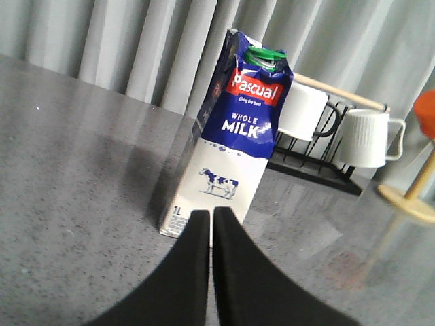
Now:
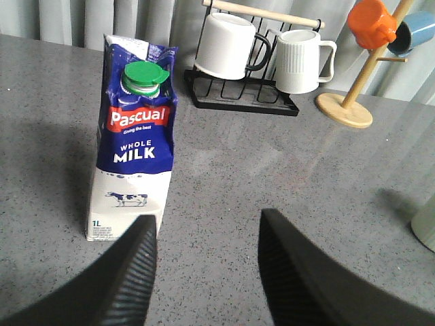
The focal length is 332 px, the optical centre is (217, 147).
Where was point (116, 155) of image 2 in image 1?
[226, 121]
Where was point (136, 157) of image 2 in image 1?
[240, 132]
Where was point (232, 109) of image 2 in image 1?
[294, 175]
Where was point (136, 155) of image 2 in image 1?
[242, 130]
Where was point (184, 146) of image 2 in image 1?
hidden
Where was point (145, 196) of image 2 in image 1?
[236, 184]
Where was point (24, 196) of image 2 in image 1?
[103, 185]
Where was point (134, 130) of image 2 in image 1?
[246, 101]
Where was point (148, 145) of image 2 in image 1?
[254, 123]
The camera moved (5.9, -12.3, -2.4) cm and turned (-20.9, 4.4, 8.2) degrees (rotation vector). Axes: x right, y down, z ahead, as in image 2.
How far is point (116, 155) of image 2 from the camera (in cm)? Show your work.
Match in image 1: (226, 121)
Lens distortion: small
Without the rotation = (226, 121) rotated by (20.9, -4.4, -8.2) degrees = (186, -9)
Disparity in y = -9 - 155 = -164 px
Pixels from centre = -9 - 147 = -156 px
Depth = (focal length · move down - pixels from centre · move ahead) / disparity = (332 · (-12.3) - (-156) · (-2.4)) / (-164) = (-4083.6 - 374.4) / (-164) = -4458 / (-164) = 27.2 cm
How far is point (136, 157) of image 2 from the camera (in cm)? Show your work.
Match in image 1: (240, 132)
Lens distortion: small
Without the rotation = (240, 132) rotated by (20.9, -4.4, -8.2) degrees = (203, 2)
Disparity in y = 2 - 157 = -155 px
Pixels from centre = 2 - 147 = -145 px
Depth = (focal length · move down - pixels from centre · move ahead) / disparity = (332 · (-12.3) - (-145) · (-2.4)) / (-155) = (-4083.6 - 348) / (-155) = -4431.6 / (-155) = 28.6 cm
